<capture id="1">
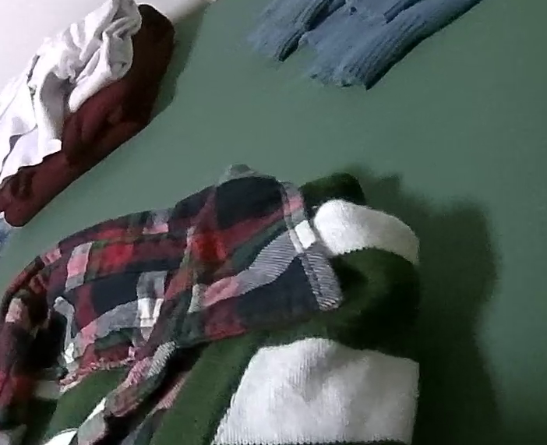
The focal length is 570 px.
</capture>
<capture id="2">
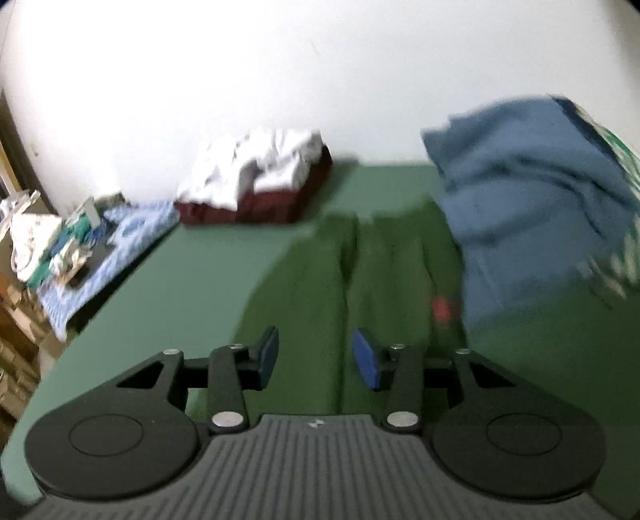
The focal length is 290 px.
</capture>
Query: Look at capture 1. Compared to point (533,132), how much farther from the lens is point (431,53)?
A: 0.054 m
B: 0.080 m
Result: B
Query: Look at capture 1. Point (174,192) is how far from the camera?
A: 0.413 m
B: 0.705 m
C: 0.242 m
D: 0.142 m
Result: A
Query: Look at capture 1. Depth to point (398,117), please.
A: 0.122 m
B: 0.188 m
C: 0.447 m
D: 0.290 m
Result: D
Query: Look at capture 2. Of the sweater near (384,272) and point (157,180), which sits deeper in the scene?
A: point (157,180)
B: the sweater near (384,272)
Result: A
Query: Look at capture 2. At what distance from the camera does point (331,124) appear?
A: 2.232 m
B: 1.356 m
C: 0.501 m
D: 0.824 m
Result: C
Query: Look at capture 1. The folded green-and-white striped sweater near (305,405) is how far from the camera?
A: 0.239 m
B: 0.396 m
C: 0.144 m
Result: C
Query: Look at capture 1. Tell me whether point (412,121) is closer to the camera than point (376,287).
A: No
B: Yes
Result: A
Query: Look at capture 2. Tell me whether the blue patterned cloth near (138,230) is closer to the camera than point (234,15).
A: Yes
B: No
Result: B
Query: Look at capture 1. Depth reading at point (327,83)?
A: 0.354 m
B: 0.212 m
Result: A
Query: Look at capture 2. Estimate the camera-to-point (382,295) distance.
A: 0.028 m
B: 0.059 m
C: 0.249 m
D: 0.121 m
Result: C
